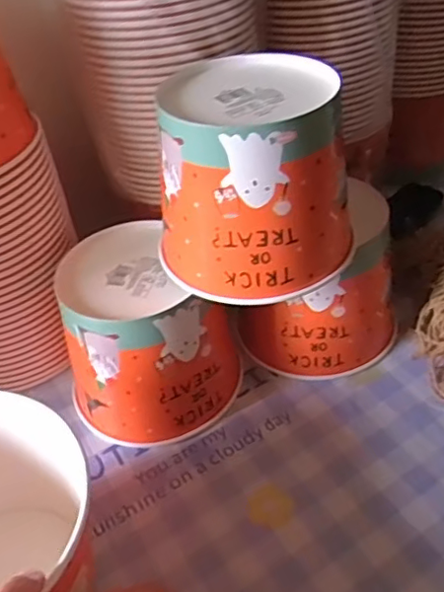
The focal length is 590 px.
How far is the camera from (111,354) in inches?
18.49

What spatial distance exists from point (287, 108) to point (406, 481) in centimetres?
30.2

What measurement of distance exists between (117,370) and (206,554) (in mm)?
151

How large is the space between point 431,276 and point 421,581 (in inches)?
11.41

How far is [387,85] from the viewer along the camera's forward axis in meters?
0.596

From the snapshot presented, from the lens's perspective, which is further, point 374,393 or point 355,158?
point 355,158

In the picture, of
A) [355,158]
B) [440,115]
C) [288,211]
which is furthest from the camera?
[440,115]

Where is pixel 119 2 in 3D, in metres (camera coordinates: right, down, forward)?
(-0.078, -0.225, 0.438)

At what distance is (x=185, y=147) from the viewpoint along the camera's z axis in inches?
15.46

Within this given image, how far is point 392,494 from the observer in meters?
0.469

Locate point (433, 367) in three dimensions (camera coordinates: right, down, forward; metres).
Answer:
(0.194, 0.065, 0.550)

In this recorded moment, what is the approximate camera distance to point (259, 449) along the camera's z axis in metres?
0.513

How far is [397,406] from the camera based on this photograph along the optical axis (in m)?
0.532

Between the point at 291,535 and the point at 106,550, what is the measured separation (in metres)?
0.140

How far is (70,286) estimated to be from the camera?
0.486m

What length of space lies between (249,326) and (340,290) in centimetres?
12.2

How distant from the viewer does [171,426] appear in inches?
20.30

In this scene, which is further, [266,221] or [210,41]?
[210,41]

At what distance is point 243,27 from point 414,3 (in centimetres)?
31.2

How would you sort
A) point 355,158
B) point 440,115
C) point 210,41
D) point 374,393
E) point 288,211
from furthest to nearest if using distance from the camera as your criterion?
1. point 440,115
2. point 355,158
3. point 374,393
4. point 210,41
5. point 288,211

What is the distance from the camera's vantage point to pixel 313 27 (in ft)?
1.764

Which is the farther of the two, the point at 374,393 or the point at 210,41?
the point at 374,393

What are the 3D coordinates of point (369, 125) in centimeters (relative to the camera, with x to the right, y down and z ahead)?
(15.6, -18.0, 61.5)
